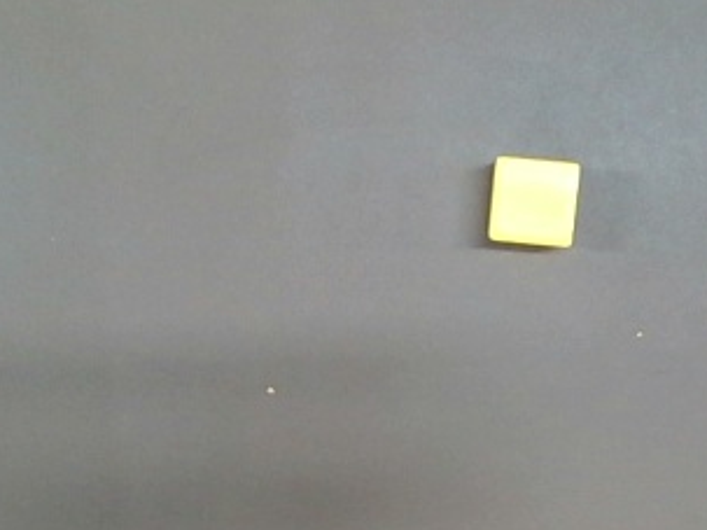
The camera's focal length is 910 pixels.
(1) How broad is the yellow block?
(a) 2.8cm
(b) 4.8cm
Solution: (b)
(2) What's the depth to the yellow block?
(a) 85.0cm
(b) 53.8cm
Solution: (b)
